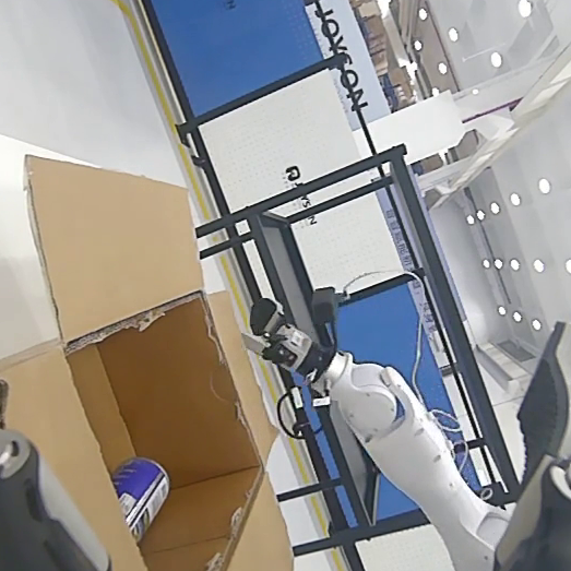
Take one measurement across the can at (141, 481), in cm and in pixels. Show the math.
Real span ≈ 7.0 cm
Edge pixels: (134, 457), (153, 520)
Span in the image = √((153 − 134)² + (520 − 457)²) = 66 px
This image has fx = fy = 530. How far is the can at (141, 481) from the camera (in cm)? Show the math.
Distance = focal length × real span / span in the image = 530 × 7.0 / 66 = 56.2 cm
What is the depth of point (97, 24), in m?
2.690
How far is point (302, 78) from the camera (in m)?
3.193
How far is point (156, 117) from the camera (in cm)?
308.2
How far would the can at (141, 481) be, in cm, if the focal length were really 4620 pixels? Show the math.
Distance = focal length × real span / span in the image = 4620 × 7.0 / 66 = 490.0 cm
